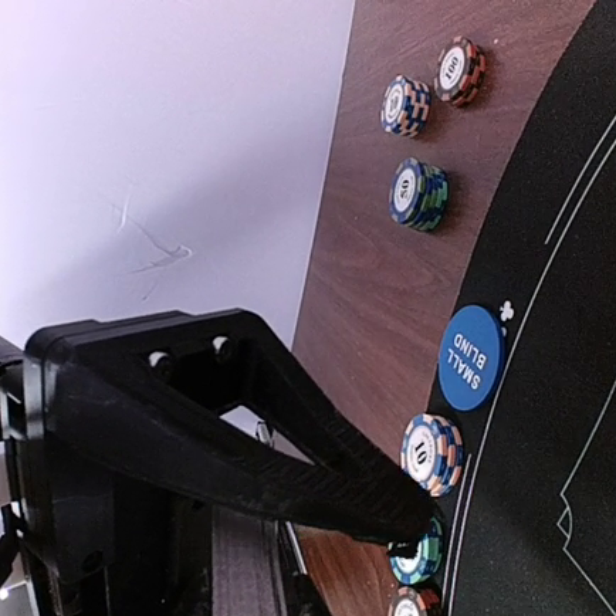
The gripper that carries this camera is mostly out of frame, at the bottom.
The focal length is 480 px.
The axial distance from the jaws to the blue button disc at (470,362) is 0.120 metres.
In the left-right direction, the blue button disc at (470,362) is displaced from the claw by 0.101 metres right.
